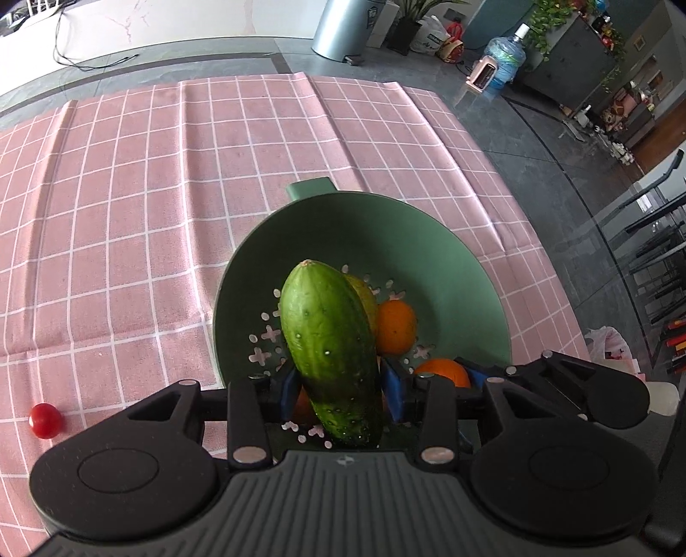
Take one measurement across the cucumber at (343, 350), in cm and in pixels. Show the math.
True span ≈ 3.1 cm
Edges: (297, 369), (375, 338)
Span in pixels = √((375 − 297)² + (369 − 338)²) = 84 px
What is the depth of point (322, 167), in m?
0.320
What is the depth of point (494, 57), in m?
1.548
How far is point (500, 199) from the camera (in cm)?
41.2
